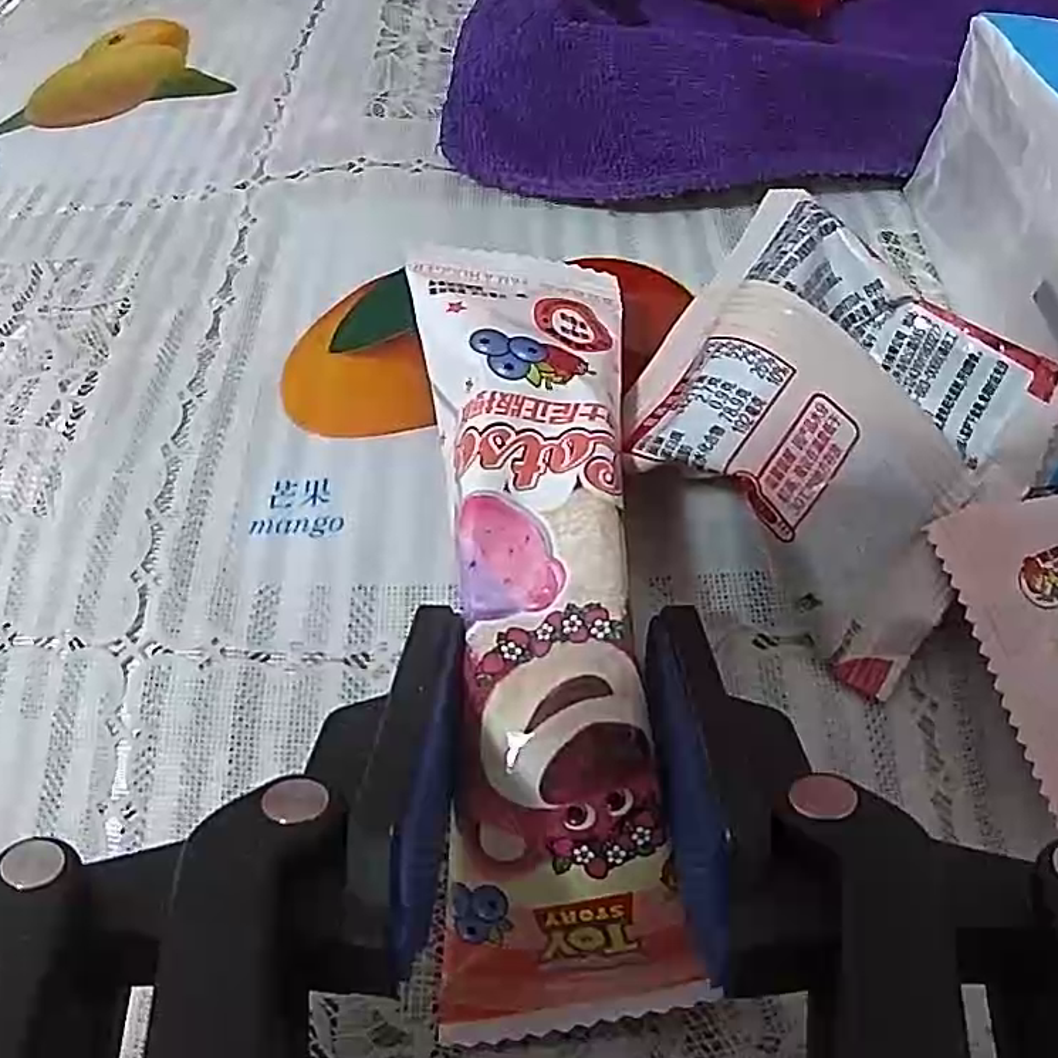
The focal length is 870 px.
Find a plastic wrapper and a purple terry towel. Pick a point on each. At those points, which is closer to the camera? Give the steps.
Plastic wrapper: pixel (857, 411), depth ≈ 12.6 cm
Purple terry towel: pixel (597, 84), depth ≈ 17.6 cm
Comparison: 12.6 < 17.6
Closer to the camera: plastic wrapper
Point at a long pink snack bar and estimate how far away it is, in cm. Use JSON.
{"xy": [565, 923], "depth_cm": 9.0}
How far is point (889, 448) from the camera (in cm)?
12.6
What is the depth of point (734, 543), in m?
0.139
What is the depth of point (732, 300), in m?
0.139
